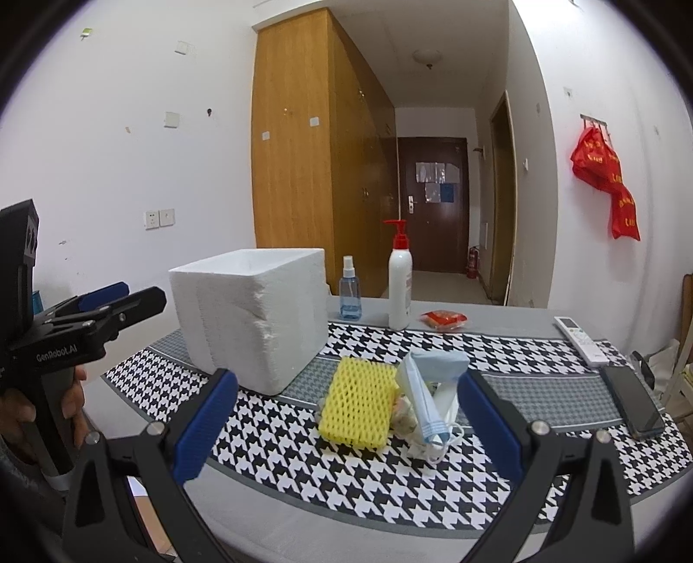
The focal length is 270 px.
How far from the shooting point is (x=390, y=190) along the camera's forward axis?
310.1 cm

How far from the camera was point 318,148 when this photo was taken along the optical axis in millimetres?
1404

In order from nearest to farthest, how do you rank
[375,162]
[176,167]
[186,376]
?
[186,376] < [176,167] < [375,162]

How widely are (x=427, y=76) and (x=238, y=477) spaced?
344.0cm

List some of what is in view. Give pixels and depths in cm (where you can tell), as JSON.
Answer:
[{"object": "dark phone", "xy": [632, 400]}, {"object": "small blue spray bottle", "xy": [350, 288], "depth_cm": 52.4}, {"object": "blue face mask", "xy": [426, 405], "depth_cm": 20.2}, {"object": "red packet", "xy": [444, 319], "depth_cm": 46.4}, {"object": "white pump bottle", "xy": [399, 283], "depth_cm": 45.5}, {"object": "yellow foam net", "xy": [357, 405]}]

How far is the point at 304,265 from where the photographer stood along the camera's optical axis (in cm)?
35.7

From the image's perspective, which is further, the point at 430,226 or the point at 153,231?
the point at 430,226

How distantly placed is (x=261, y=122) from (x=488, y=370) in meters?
1.862

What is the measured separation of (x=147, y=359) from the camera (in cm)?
38.1

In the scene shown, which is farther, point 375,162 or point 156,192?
point 375,162

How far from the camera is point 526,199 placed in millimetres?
1437

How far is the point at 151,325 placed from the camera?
101.7cm

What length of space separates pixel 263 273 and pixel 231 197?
146.6cm

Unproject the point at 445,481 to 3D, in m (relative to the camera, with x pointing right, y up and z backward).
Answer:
(0.089, -0.167, -0.182)

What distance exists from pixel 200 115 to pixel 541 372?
5.764 ft

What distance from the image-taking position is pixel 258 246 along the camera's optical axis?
5.764 feet

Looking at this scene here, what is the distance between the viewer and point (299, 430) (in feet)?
0.853

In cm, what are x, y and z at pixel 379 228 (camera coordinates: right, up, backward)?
(33.2, 67.9, -266.4)
